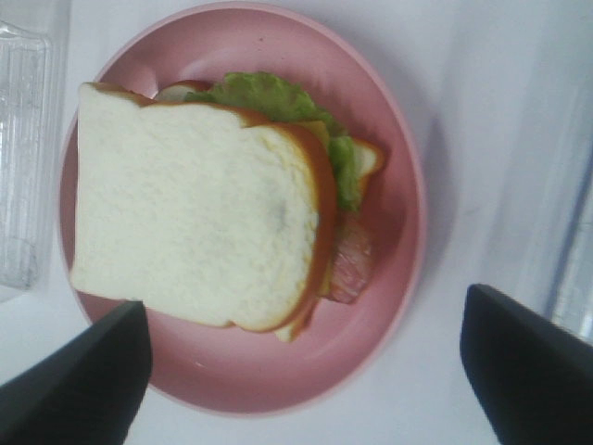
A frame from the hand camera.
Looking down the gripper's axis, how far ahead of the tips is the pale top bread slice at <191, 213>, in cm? 9.3 cm
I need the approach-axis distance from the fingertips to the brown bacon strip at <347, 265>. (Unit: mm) 82 mm
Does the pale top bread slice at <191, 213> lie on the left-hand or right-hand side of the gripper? left
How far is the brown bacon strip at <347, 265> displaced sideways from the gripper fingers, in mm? right 25 mm
